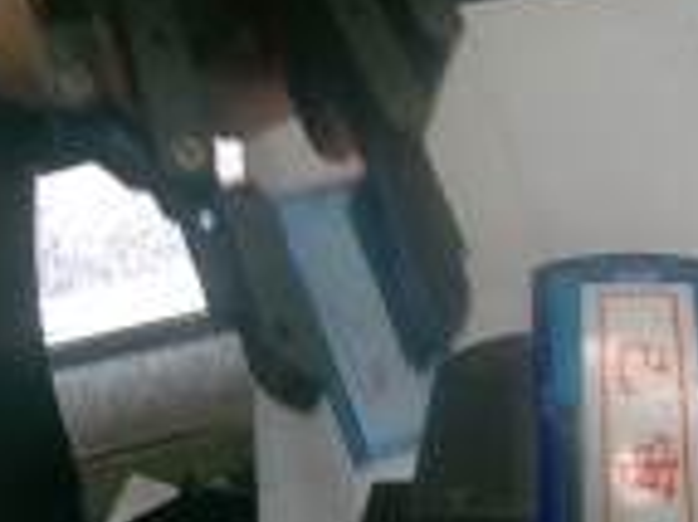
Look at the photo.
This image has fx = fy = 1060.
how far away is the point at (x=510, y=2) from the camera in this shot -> Around 50.0 centimetres.
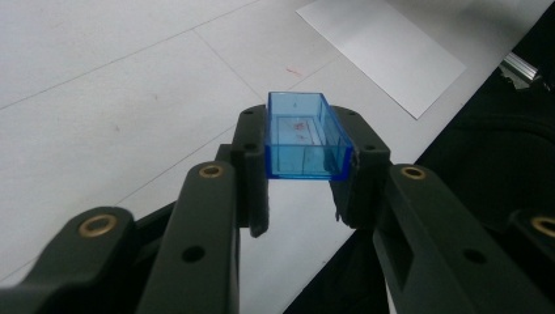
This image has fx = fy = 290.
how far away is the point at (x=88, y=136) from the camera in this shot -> Around 17.5 centimetres.
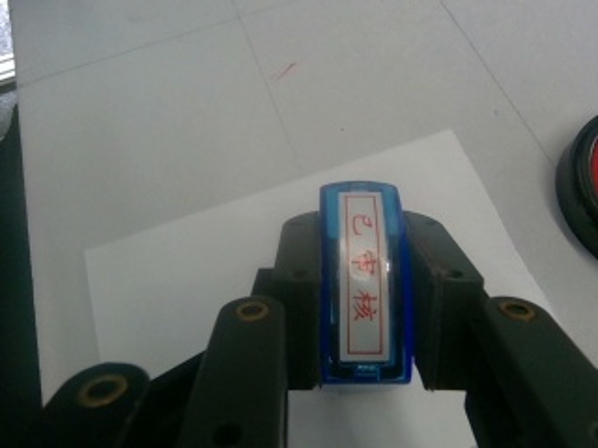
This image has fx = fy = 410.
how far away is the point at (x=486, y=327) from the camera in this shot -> Around 6.5 centimetres.
